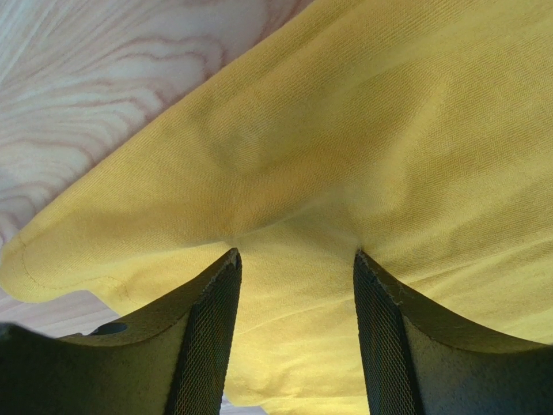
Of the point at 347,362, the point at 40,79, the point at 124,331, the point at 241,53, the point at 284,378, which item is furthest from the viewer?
the point at 284,378

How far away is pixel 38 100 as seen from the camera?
0.127 m

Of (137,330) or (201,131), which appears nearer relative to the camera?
(137,330)

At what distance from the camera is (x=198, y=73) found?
108 millimetres

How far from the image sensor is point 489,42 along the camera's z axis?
0.085m

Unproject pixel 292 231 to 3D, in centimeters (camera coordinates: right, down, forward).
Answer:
(0.6, 0.9, 13.7)

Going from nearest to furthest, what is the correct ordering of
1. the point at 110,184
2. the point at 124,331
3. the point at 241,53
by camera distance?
1. the point at 124,331
2. the point at 241,53
3. the point at 110,184

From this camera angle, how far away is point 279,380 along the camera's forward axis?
0.766 ft

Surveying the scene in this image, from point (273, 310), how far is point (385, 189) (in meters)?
0.090

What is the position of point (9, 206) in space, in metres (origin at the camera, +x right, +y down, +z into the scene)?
(-0.119, 0.000, 0.173)

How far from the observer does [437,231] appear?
0.400ft

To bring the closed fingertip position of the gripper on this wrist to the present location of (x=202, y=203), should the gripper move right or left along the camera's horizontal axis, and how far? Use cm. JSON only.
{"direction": "left", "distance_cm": 3.5}

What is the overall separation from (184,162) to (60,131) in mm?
47

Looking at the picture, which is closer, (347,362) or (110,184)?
(110,184)

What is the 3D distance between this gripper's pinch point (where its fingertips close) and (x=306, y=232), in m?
0.017

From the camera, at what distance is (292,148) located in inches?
4.56

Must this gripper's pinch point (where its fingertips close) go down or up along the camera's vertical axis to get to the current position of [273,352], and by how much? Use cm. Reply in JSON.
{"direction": "down", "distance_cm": 6.2}

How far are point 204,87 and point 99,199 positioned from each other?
68 millimetres

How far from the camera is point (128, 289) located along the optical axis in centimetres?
19.0

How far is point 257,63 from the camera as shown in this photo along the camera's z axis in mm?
101

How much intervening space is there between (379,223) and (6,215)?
169 mm

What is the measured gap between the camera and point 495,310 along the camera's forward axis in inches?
5.83

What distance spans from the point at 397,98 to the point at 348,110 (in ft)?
0.045

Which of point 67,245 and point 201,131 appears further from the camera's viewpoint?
point 67,245

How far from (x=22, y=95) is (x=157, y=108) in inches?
1.87

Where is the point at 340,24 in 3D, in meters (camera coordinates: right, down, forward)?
(0.015, -0.044, 0.089)

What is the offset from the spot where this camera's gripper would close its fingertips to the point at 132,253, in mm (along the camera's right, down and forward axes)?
(-66, -2, 6)
